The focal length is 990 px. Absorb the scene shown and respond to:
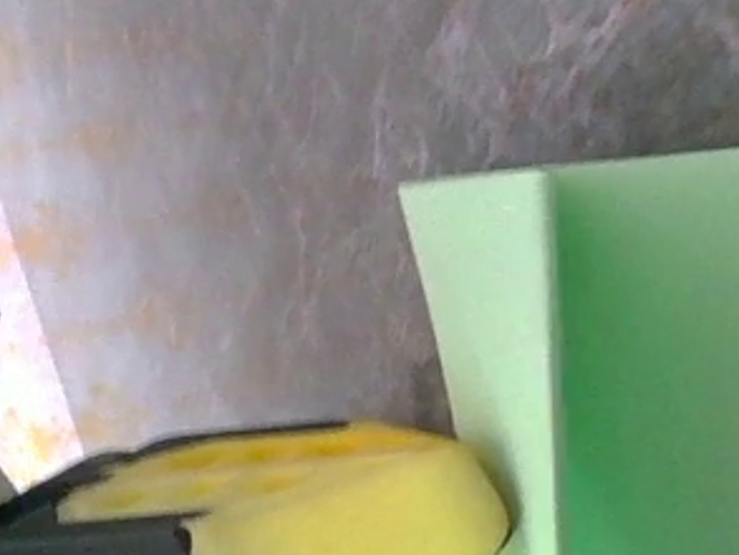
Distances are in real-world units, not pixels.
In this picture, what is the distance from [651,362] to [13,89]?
454mm

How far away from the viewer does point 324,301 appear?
7.61 inches

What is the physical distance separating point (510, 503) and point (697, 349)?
46 millimetres

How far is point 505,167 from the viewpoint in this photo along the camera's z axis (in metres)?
0.122

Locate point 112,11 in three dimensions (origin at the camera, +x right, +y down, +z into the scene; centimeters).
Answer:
(-6.7, -7.0, 28.6)

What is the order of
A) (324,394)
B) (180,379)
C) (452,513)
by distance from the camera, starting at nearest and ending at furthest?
(452,513)
(324,394)
(180,379)

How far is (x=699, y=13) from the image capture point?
0.284ft

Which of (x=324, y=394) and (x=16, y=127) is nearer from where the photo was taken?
(x=324, y=394)

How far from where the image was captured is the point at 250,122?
20.6cm

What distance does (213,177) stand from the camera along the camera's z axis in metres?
0.240

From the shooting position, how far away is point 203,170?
24.5 cm

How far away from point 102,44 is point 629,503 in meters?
0.246

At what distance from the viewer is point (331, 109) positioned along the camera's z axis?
0.167 m

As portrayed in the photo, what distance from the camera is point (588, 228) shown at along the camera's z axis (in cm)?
9.7

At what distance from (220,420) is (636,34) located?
8.83 inches

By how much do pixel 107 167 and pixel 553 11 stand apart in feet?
0.868

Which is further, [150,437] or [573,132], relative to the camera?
[150,437]

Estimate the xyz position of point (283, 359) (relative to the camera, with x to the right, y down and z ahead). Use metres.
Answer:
(-0.018, 0.019, 0.225)

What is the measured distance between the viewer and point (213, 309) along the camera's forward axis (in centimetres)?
26.9

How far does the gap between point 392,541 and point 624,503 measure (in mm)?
34

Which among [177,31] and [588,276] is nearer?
[588,276]

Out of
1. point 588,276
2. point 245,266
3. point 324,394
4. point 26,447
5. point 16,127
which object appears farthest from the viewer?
point 26,447

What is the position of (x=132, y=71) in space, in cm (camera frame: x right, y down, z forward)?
(-6.2, -5.4, 28.4)
